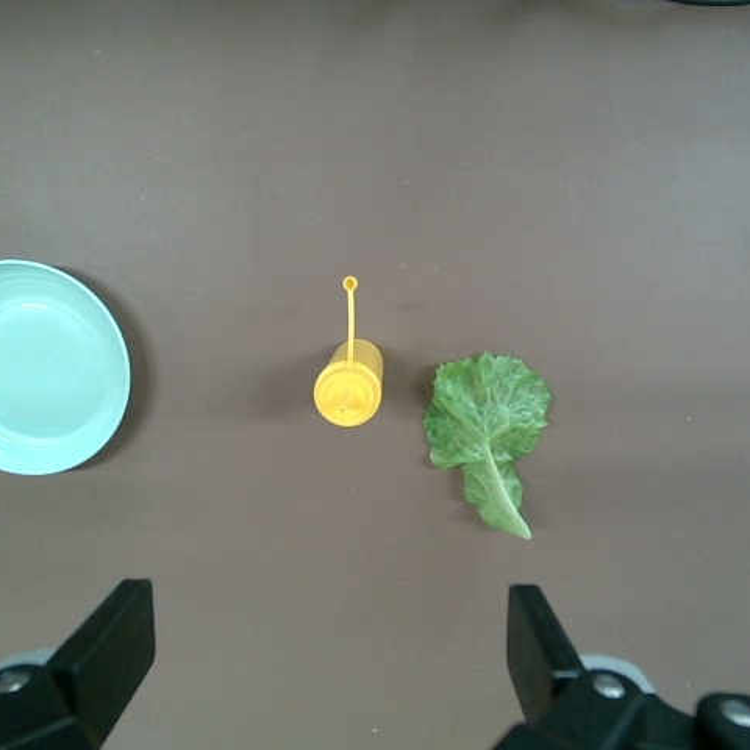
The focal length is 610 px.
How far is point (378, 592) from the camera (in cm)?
60.2
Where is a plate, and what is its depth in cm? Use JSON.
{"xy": [22, 371], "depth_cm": 56.7}
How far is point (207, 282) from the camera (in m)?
0.555
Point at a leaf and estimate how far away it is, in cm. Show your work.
Pixel: (485, 421)
Edges: (473, 503), (496, 355)
Span in the image = sqrt((496 - 473)^2 + (503 - 355)^2) = 150 px
Actual span: about 13.9 cm
Depth = focal length * actual span / span in the image = 610 * 13.9 / 150 = 56.5 cm
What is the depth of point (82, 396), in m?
0.569
